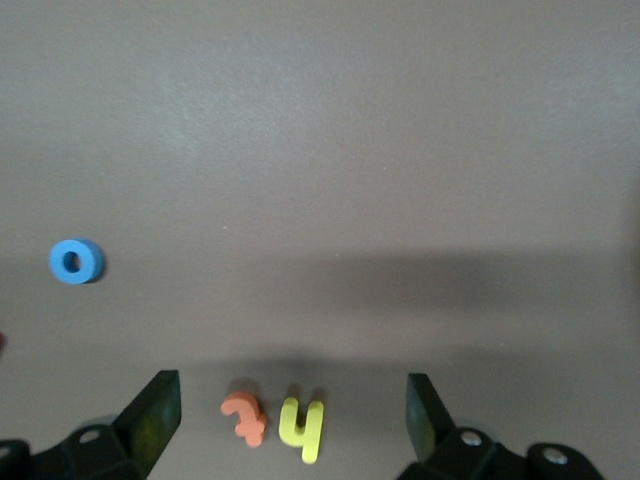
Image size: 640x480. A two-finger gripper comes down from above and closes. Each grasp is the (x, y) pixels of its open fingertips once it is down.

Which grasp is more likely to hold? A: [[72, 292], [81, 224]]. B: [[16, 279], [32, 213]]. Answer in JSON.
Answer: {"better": "A", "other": "misses"}

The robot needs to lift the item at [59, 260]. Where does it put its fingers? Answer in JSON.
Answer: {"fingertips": [[68, 218], [94, 299]]}

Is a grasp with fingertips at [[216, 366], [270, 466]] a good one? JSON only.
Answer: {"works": true}

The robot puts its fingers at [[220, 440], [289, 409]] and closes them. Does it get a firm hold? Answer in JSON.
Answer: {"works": false, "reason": "blocked"}

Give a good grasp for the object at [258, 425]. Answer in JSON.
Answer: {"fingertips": [[212, 452], [288, 377]]}

